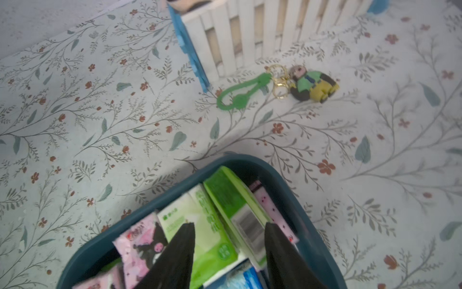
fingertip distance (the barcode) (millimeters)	37
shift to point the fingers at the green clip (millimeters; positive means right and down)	[15, -34]
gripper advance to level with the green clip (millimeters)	188
